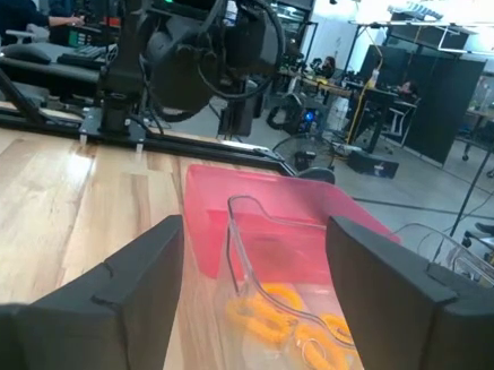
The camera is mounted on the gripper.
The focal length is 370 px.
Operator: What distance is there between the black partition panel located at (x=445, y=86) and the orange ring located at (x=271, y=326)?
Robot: 5620 mm
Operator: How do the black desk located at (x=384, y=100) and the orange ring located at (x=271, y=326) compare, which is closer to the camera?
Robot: the orange ring
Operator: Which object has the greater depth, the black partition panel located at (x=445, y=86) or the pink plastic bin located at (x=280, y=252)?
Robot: the black partition panel
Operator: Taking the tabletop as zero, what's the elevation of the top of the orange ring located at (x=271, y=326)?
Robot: 43 mm
